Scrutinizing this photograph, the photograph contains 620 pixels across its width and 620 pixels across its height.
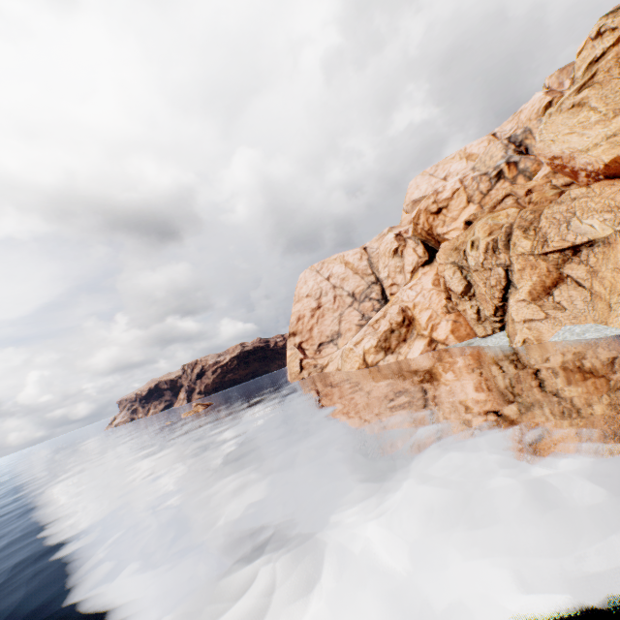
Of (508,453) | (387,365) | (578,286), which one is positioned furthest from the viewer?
(387,365)

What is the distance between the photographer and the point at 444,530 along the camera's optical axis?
1094 centimetres

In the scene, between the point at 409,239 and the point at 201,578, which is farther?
the point at 409,239

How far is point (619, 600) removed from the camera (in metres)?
7.05

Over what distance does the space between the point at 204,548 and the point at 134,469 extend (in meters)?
30.1

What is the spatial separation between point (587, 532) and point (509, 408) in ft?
33.8

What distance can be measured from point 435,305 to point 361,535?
42.6 meters

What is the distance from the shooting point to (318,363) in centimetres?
7038

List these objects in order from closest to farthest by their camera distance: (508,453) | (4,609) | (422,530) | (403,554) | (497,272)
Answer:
(403,554) → (422,530) → (508,453) → (4,609) → (497,272)

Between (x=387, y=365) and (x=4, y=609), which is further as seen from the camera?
(x=387, y=365)

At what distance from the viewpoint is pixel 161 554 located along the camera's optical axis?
1620 cm

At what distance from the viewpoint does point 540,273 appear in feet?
105

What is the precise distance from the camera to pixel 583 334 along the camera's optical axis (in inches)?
1054

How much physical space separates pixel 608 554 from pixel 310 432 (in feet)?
70.9

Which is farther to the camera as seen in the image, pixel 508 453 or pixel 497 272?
pixel 497 272

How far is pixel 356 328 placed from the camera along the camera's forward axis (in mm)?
74500

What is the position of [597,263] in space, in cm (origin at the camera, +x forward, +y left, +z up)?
(2955, -2738, 448)

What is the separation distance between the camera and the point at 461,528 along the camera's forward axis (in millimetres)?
10750

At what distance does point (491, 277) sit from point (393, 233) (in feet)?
109

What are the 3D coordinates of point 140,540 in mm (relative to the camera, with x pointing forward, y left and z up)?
(18766, 10233, -13928)

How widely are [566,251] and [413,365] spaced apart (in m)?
20.4

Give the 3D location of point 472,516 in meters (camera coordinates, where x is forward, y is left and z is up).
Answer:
(11.11, -5.82, -7.41)

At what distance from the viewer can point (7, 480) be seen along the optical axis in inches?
3086
